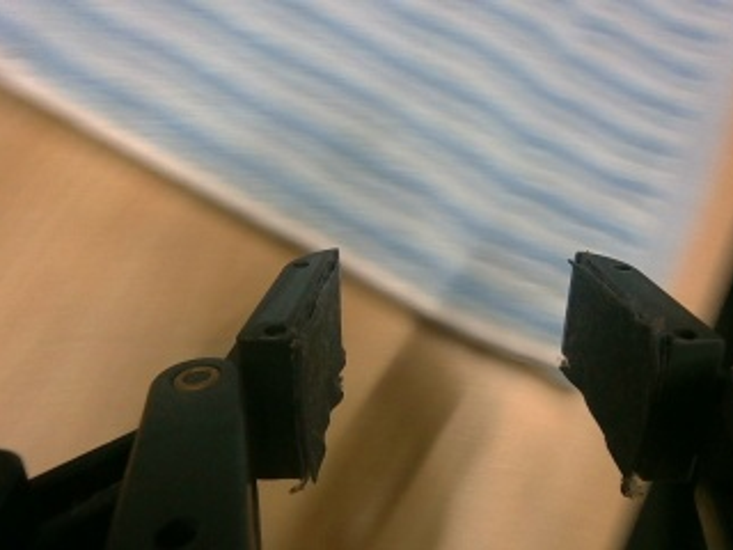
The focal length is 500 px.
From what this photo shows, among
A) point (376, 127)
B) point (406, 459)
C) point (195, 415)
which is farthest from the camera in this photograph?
point (376, 127)

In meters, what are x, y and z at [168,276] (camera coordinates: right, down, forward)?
(-0.057, 0.000, 0.148)

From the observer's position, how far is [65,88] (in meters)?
0.160

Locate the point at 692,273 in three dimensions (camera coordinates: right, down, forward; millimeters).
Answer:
(108, 0, 154)

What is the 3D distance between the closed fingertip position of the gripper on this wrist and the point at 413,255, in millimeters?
41

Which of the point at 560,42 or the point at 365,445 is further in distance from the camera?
the point at 560,42

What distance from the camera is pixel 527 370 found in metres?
0.143

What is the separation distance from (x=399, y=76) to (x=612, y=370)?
123 mm

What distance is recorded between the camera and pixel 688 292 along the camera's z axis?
0.153 metres

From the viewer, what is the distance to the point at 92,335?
0.144m

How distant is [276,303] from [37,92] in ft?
0.423

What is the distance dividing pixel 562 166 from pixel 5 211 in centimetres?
17.0

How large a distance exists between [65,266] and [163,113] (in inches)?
2.13

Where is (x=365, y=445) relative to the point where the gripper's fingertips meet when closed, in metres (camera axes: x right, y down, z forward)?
(-0.020, 0.039, 0.024)

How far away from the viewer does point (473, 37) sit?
6.83 inches

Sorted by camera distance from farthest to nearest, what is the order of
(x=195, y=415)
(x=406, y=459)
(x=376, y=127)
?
(x=376, y=127), (x=406, y=459), (x=195, y=415)

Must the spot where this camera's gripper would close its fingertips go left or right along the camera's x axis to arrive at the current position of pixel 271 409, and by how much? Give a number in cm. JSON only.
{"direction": "left", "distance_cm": 3.4}

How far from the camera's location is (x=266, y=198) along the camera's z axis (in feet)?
0.505

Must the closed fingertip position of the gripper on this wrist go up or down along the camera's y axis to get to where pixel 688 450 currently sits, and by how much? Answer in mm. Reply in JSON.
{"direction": "down", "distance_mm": 19}

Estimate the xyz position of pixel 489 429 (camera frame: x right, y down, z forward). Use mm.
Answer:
(35, 44, 139)

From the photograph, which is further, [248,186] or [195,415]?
[248,186]

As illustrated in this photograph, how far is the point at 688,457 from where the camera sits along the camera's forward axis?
0.072 meters

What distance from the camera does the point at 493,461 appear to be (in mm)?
137

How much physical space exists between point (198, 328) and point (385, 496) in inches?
2.73

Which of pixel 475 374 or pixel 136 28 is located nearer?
pixel 475 374

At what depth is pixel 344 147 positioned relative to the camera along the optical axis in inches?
6.27

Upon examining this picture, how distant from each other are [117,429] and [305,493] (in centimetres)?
5.2
